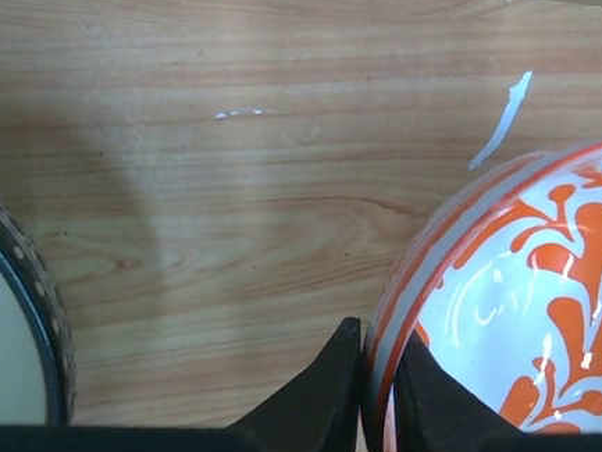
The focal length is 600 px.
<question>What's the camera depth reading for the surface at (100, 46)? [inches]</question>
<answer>Around 6.3 inches.</answer>
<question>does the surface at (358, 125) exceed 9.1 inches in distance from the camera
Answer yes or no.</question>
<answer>no</answer>
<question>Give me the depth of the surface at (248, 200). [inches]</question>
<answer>6.8 inches or so.</answer>
